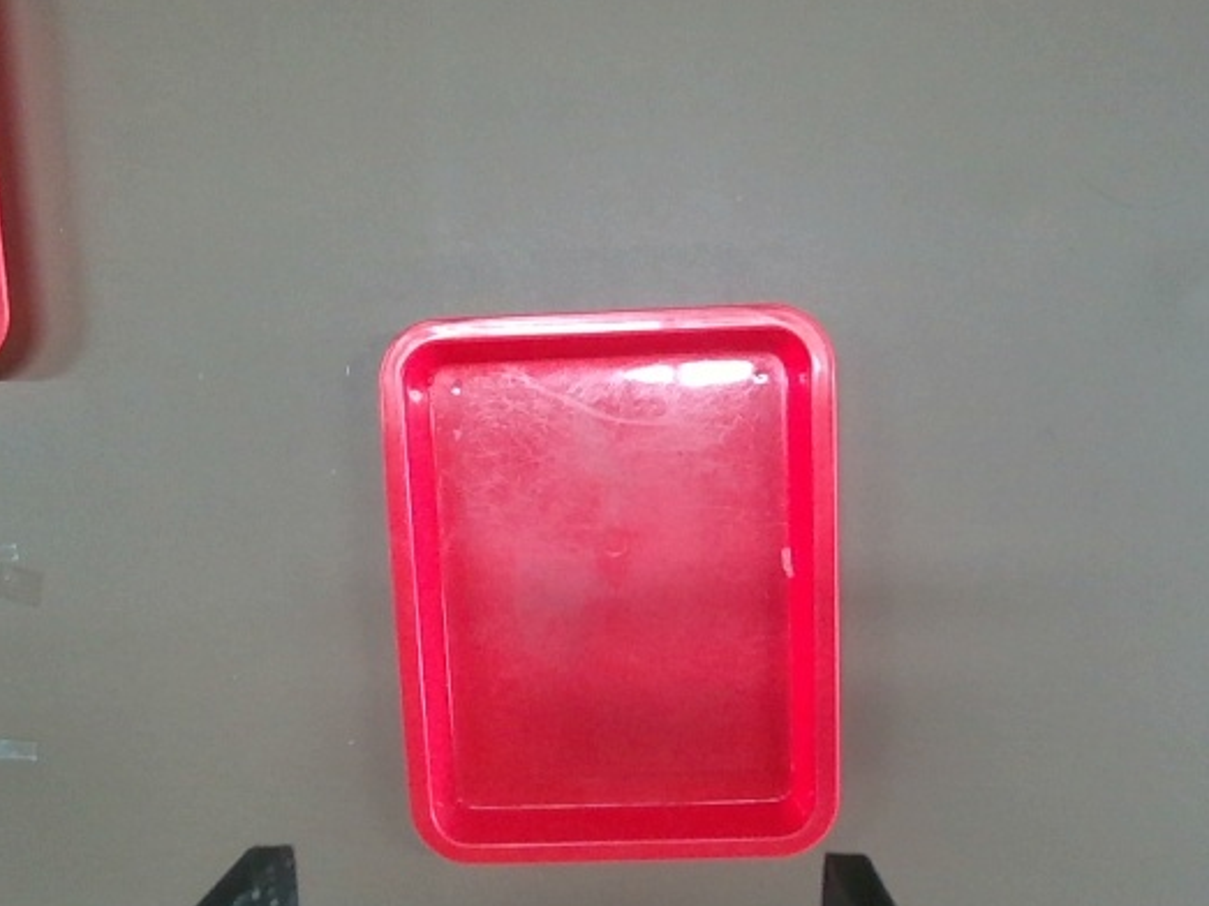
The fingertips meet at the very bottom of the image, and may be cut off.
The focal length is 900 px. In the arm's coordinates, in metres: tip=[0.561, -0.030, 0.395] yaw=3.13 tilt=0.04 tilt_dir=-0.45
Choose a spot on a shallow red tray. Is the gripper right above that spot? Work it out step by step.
Shallow red tray: pixel (410, 682)
Where the gripper would land: (630, 579)
Offset right in the picture ≈ -0.136 m
Offset up in the picture ≈ -0.061 m
Picture right, in the arm's axes = (cos(yaw), sin(yaw)) = (cos(3.13), sin(3.13)) = (-1.000, 0.012)
Picture up, in the arm's axes = (-sin(yaw), cos(yaw)) = (-0.012, -1.000)
Move = offset right * picture right + offset up * picture up = -0.136 * (-1.000, 0.012) + (-0.061) * (-0.012, -1.000) = (0.137, 0.059) m
New position = tip + move = (0.561, -0.030) + (0.137, 0.059) = (0.698, 0.029) m
Length of the move = sqrt(0.137^2 + 0.059^2) = 0.149 m
Lined up (within 0.02 m)? 0.149 >= 0.02, so no
